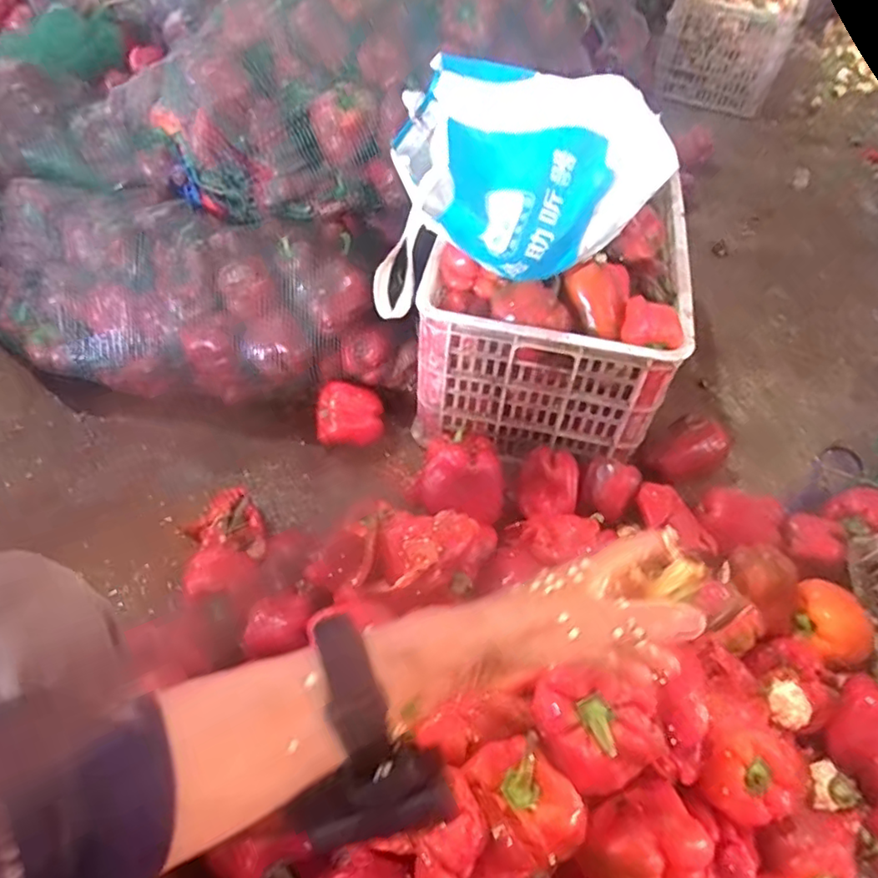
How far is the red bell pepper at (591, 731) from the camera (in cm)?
51.4
